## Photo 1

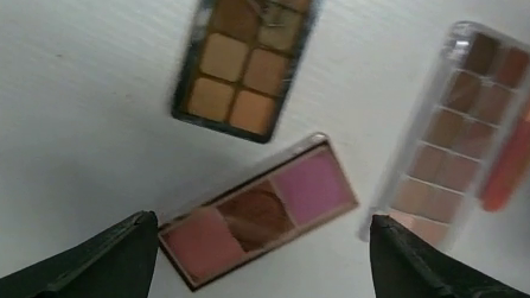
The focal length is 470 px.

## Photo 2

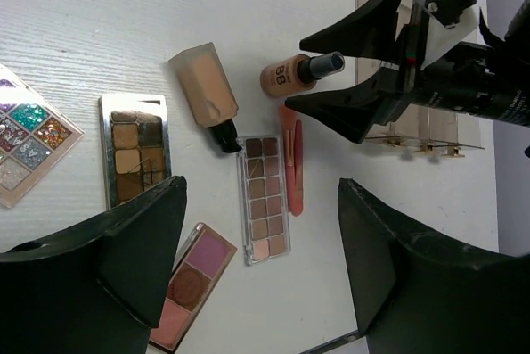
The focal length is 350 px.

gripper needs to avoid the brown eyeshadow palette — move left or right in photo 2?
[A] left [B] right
[B] right
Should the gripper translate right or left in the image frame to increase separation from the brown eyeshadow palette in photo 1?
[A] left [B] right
[A] left
